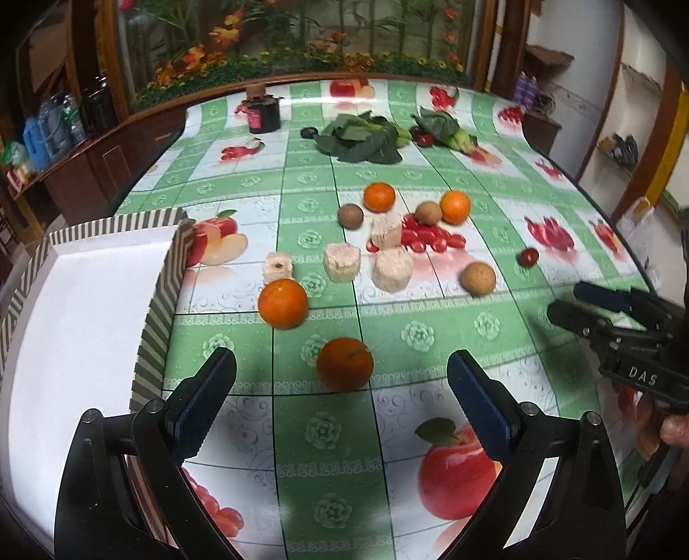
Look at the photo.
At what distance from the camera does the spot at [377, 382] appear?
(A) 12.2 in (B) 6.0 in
B

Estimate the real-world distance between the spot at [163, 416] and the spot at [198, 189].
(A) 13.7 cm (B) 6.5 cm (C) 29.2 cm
C

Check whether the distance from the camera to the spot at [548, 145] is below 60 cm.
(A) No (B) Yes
A

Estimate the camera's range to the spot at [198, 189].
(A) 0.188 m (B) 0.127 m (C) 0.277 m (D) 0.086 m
C

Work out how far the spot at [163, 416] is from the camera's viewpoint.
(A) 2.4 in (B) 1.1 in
A

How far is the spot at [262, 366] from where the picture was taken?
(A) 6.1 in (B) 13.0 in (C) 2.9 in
A

